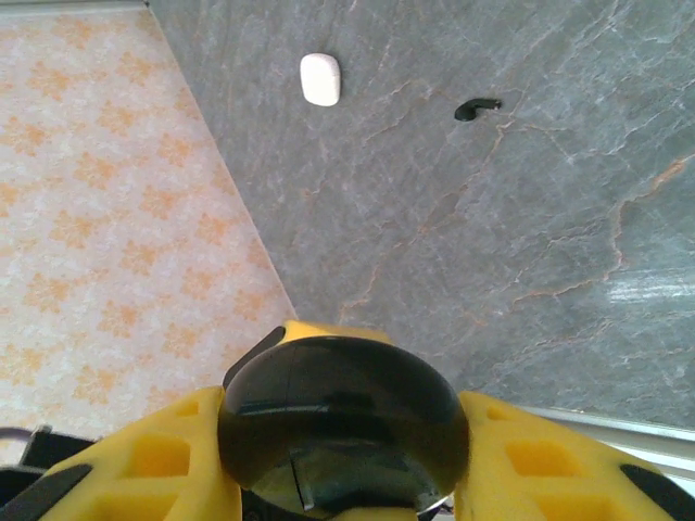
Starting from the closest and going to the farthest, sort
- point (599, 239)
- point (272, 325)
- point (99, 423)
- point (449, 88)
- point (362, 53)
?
point (599, 239) → point (449, 88) → point (362, 53) → point (99, 423) → point (272, 325)

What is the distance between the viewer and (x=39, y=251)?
578 mm

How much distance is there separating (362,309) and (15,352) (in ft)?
1.49

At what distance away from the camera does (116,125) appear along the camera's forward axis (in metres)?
0.66

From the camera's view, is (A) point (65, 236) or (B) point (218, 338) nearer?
(A) point (65, 236)

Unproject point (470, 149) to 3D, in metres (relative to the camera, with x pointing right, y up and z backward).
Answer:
(0.092, 0.083, -0.328)

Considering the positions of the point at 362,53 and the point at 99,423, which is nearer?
the point at 362,53

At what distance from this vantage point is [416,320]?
463 mm

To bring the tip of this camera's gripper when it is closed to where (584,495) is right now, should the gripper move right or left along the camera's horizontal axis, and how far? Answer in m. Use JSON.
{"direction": "right", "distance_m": 0.031}

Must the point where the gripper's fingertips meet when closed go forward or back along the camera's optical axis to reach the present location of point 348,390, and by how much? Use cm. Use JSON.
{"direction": "back", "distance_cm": 2.2}

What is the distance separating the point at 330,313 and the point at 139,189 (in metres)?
0.36

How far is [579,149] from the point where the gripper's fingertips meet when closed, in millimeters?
251

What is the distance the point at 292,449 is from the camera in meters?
0.07

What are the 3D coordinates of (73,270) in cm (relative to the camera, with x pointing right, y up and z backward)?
(-39.4, -2.0, -59.6)

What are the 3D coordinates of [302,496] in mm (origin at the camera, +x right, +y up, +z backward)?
(-9, -45, -79)

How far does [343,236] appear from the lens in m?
0.50

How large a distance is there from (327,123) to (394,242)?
14.2cm

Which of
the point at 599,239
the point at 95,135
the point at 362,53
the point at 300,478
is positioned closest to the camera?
the point at 300,478

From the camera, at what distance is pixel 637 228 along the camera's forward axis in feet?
0.86

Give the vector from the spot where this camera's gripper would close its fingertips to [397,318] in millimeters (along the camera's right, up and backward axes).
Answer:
(52, -35, -392)

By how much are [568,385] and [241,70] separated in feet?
1.60

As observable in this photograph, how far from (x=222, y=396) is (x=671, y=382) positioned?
0.32 metres

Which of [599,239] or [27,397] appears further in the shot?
[27,397]

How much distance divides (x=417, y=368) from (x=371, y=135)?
34.8 centimetres

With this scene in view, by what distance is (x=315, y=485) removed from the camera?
0.250ft

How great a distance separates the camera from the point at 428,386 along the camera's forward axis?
7.6 cm

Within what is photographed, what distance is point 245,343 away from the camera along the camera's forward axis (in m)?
0.72
